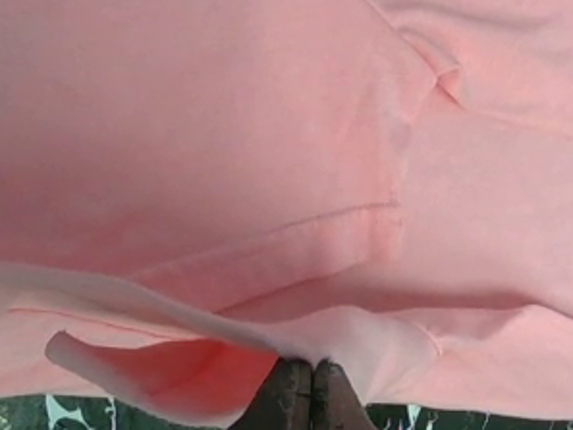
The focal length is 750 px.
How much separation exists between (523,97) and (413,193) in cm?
7.0

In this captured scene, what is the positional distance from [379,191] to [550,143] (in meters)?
0.105

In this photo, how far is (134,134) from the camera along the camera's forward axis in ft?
0.817

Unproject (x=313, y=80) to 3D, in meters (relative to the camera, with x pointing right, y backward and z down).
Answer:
(0.010, -0.277, -0.048)

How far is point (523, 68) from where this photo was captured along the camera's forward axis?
1.087ft

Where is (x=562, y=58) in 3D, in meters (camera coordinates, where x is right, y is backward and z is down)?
(0.127, -0.345, -0.071)

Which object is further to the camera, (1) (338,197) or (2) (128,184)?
(1) (338,197)

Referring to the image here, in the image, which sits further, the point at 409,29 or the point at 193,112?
the point at 409,29

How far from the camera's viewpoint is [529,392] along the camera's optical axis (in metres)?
0.389

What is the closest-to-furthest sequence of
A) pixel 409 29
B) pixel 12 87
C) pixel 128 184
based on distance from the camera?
pixel 12 87 → pixel 128 184 → pixel 409 29

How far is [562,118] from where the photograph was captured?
14.00 inches

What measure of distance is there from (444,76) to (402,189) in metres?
0.049

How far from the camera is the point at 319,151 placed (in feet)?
0.937

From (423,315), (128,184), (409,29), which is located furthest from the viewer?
(423,315)

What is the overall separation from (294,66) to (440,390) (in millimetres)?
173

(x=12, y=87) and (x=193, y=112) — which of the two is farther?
(x=193, y=112)

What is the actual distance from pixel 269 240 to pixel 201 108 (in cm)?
5.6

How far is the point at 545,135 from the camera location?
13.91 inches

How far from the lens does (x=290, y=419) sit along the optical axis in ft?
0.344

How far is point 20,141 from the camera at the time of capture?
232 mm

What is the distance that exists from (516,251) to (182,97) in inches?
7.51

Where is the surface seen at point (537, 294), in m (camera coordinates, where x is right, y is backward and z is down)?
(0.129, -0.379, 0.041)

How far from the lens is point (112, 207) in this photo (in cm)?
25.1
